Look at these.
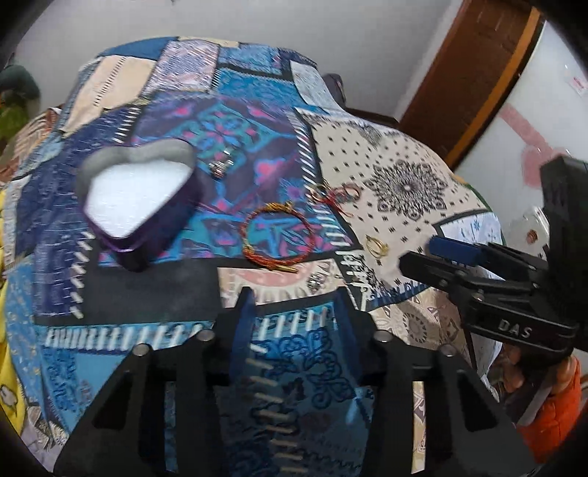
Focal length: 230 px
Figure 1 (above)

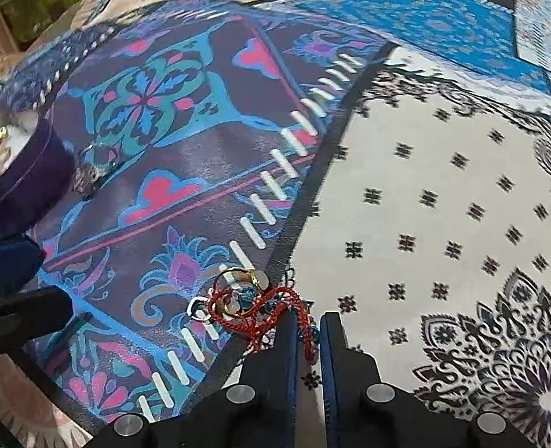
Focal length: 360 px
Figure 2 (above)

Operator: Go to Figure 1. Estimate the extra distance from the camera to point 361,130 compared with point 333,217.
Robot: Close to 10.2 cm.
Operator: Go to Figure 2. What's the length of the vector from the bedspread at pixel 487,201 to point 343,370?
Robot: 9.2 cm or so.
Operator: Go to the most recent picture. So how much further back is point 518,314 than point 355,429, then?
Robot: Point 518,314 sits 3.8 cm further back.
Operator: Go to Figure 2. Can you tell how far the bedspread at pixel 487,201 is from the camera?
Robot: It's roughly 12.6 cm from the lens.
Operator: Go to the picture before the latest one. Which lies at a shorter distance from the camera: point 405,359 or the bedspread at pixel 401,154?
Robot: Point 405,359 sits closer.
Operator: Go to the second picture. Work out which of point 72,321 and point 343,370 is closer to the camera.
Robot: The nearer one is point 343,370.
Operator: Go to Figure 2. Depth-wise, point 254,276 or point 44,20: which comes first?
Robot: The closer one is point 254,276.
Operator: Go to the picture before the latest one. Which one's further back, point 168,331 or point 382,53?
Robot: Point 382,53.
